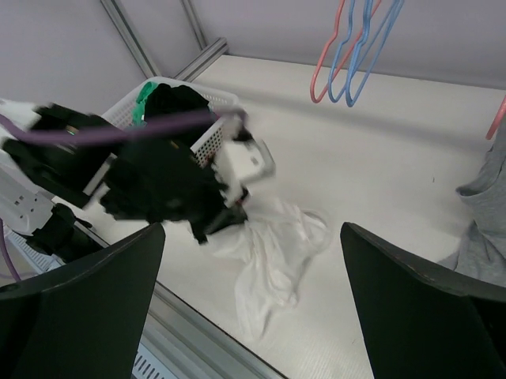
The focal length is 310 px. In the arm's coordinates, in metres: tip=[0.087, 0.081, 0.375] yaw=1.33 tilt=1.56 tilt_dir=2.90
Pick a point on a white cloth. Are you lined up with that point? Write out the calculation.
White cloth: pixel (280, 237)
Where the gripper would land if lowered vertically: (318, 366)
Gap right in the image ≈ -0.043 m
Gap up in the image ≈ 0.215 m
Image right, in the arm's axes = (cos(yaw), sin(yaw)) = (cos(1.33), sin(1.33)) = (0.238, 0.971)
Image up, in the arm's axes = (-sin(yaw), cos(yaw)) = (-0.971, 0.238)
Move = gap right * image right + gap up * image up = -0.043 * (0.238, 0.971) + 0.215 * (-0.971, 0.238) = (-0.219, 0.009) m
Target = tip + move = (0.087, 0.081) + (-0.219, 0.009) = (-0.132, 0.090) m
Length of the move = sqrt((-0.219)^2 + 0.009^2) = 0.219 m
Lined up (within 0.02 m)? 0.219 >= 0.02, so no
